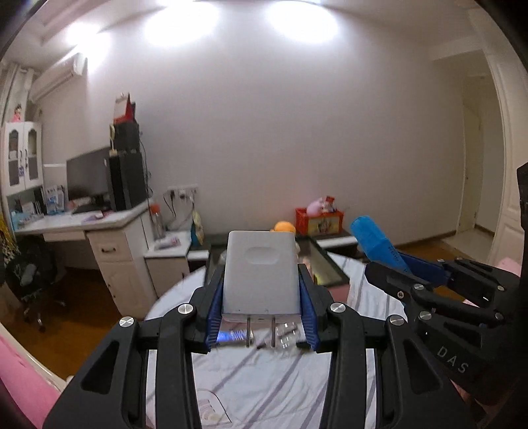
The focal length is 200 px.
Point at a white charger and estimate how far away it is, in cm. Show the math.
Location: (259, 277)
Opposite edges: (223, 289), (299, 289)
Size in the image = 299 - 223 = 76 px
True size ≈ 3.7 cm
Distance = focal length * true size / size in the image = 200 * 3.7 / 76 = 9.7 cm
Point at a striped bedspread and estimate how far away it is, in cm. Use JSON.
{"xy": [284, 379], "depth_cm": 20.8}
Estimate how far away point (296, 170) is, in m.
1.487
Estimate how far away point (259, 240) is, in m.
0.111
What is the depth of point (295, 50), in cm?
120.7
